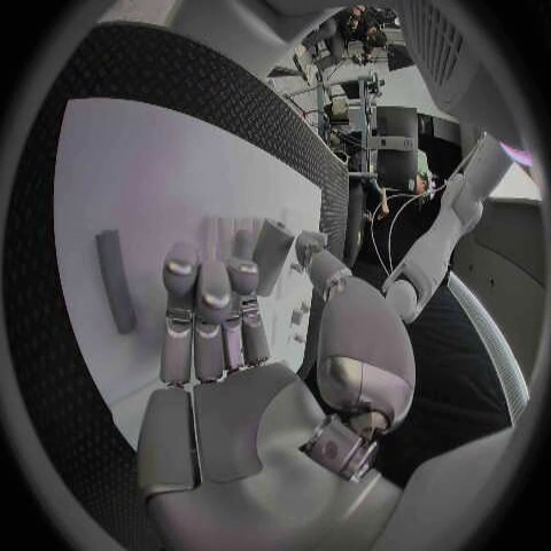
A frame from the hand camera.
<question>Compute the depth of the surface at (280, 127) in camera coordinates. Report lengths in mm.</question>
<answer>179 millimetres</answer>
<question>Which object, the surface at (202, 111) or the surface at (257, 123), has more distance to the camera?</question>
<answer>the surface at (257, 123)</answer>
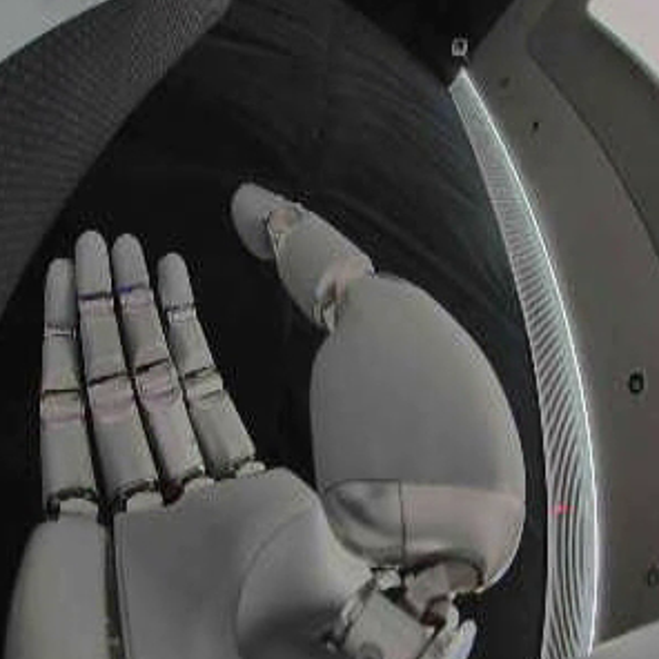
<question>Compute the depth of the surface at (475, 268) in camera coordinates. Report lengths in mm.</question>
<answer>1308 millimetres</answer>
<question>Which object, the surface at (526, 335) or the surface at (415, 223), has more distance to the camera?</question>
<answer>the surface at (526, 335)</answer>
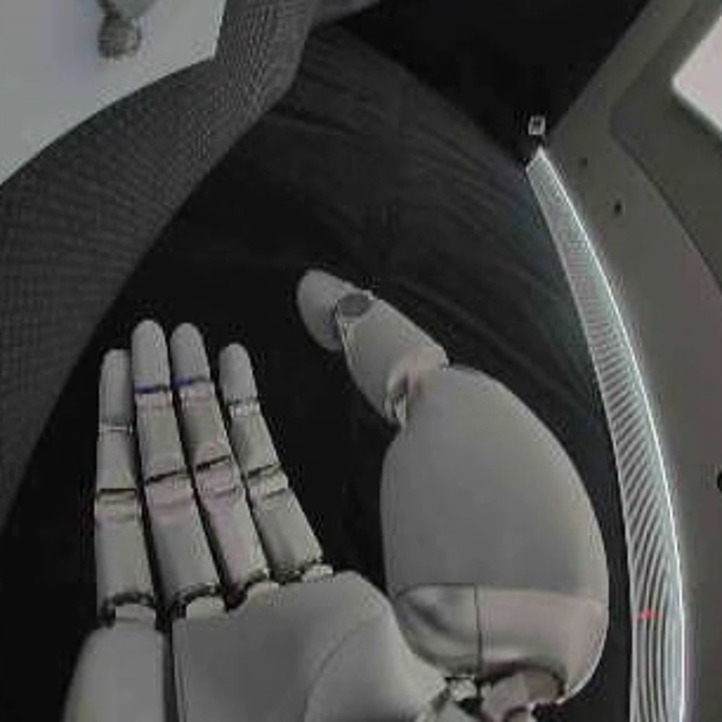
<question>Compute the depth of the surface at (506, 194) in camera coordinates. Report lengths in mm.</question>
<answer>1848 millimetres</answer>
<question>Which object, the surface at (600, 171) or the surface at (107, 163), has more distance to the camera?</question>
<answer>the surface at (600, 171)</answer>
